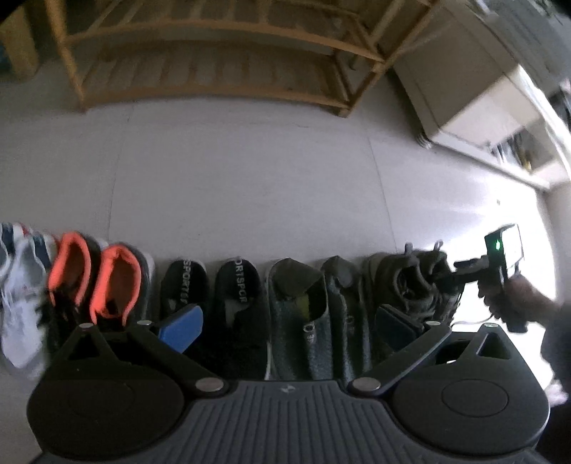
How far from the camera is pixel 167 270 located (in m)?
0.400

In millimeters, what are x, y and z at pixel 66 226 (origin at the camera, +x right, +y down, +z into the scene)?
(-433, -31, 385)

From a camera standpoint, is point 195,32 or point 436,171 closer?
point 195,32

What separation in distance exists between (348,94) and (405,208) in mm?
342

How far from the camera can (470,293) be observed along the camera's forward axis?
65.1cm

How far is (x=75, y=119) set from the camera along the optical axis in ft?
1.429

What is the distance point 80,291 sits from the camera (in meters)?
0.292

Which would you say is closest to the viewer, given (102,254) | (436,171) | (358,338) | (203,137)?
(102,254)

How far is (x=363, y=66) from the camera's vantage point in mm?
788

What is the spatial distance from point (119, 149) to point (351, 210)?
527mm

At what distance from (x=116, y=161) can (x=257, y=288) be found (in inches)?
15.37

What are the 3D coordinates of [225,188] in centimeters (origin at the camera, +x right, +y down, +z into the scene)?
(-12.3, -10.5, 50.7)

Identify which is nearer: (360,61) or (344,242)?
(344,242)

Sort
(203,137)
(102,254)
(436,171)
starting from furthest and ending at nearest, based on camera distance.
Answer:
(436,171) > (203,137) > (102,254)

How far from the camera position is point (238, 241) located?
0.488 m

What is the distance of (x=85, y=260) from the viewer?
0.314 meters

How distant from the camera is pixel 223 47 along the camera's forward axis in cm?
58.1

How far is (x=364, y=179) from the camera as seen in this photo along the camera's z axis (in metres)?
0.620

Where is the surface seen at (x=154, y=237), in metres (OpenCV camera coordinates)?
(-0.242, -0.009, 0.440)

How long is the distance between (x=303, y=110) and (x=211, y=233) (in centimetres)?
39.8

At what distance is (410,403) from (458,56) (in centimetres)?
84.4

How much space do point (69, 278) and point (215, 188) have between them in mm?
326

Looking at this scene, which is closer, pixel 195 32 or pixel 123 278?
pixel 123 278
